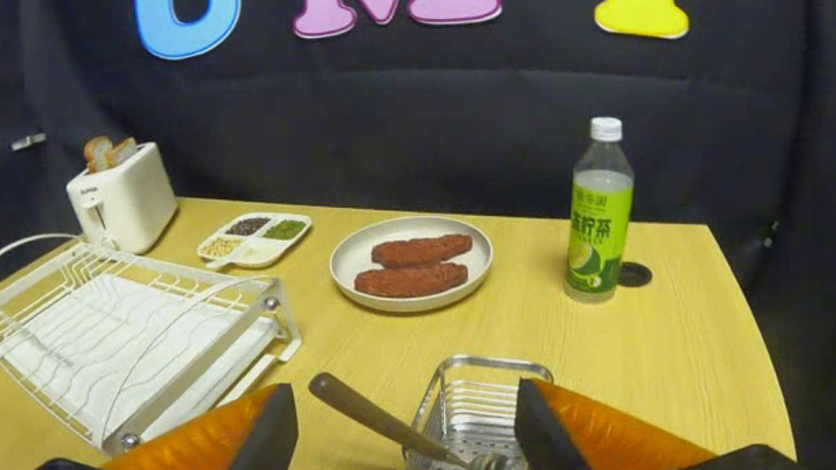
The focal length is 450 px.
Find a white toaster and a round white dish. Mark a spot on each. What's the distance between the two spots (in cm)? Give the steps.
White toaster: pixel (122, 197), depth ~ 60.1 cm
Round white dish: pixel (349, 261), depth ~ 55.6 cm
Difference across the image ~ 38.6 cm
Depth difference = 60.1 - 55.6 = 4.5 cm
Straight-line distance = sqrt(difference across the image**2 + depth difference**2) = sqrt(38.6**2 + 4.5**2) = 38.9 cm
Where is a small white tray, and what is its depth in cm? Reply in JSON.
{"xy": [256, 238], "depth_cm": 62.8}
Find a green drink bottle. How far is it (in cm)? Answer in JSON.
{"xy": [600, 211], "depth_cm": 39.8}
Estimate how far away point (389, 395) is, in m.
0.350
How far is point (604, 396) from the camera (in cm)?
31.7
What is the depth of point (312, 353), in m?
0.412
